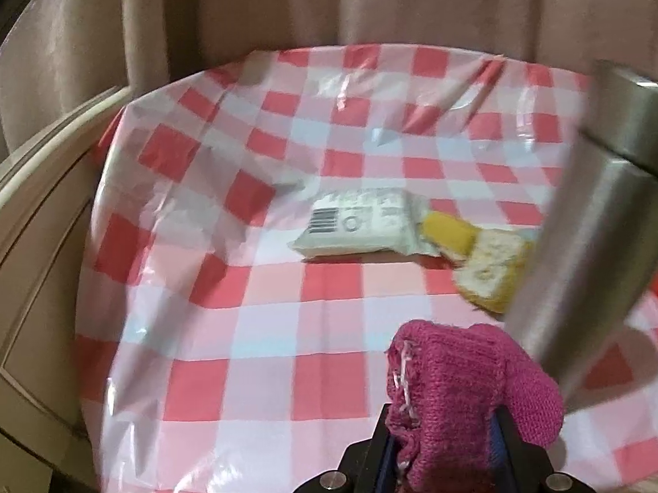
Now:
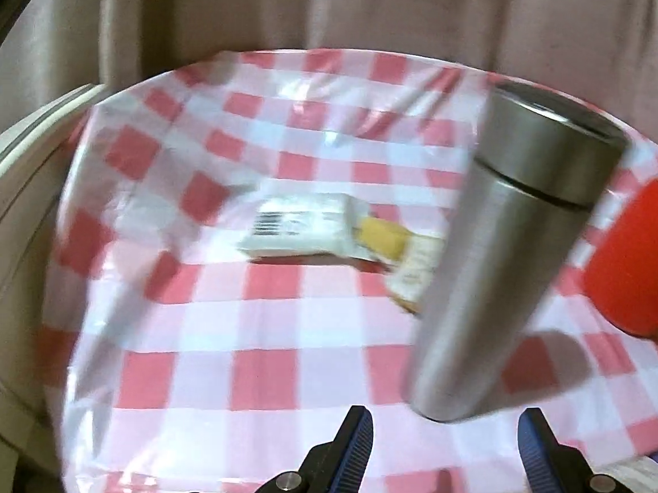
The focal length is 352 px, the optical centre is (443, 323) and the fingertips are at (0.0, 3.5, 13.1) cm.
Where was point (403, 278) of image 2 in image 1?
[475, 274]
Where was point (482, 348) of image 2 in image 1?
[581, 341]
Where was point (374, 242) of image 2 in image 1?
[441, 237]
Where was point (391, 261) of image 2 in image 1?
[460, 256]
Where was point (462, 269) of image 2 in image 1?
[565, 257]
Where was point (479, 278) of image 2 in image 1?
[582, 266]
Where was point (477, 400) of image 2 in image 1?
[567, 398]
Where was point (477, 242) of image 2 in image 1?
[584, 227]
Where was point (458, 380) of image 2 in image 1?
[554, 377]
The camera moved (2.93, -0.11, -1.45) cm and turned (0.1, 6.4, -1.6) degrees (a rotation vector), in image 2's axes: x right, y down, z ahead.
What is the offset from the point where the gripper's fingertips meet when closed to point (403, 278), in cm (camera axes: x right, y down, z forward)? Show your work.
Match in image 1: (475, 274)
Lens distortion: small
Corrected for the turn = (475, 274) rotated by (-0.1, -6.4, 1.6) degrees = (437, 275)
Parallax in x = 437 − 403 = 34 px
Pixels from centre = 437 − 443 = -6 px
Depth = (focal length × move right − pixels from centre × move ahead) ÷ parallax = (352 × 2.93 − (-6) × (-1.45)) ÷ 34 = (1031.36 − 8.7) ÷ 34 = 1022.66 ÷ 34 = 30.1 cm
Right of the camera = (x − centre x) × depth ÷ focal length = (403 − 443) × 30.1 ÷ 352 = -3.4 cm
Down from the camera = (y − centre y) × depth ÷ focal length = (278 − 323) × 30.1 ÷ 352 = -3.8 cm
From the fingertips = (right, down, depth) − fingertips = (-3.4, -3.8, 30.1) − (0.0, 3.5, 13.1) = (-3.4, -7.3, 17.0) cm
Between the fingers? no
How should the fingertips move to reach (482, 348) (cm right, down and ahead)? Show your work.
Match in image 1: (581, 341)
Lens distortion: too large to triangulate
Depth by eye ≈ 18.4 cm
Right of the camera = (x − centre x) × depth ÷ focal length = (482 − 443) × 18.4 ÷ 352 = 2.0 cm
Down from the camera = (y − centre y) × depth ÷ focal length = (348 − 323) × 18.4 ÷ 352 = 1.3 cm
From the fingertips = (right, down, depth) − fingertips = (2.0, 1.3, 18.4) − (0.0, 3.5, 13.1) = (2.0, -2.2, 5.3) cm
Between the fingers? no
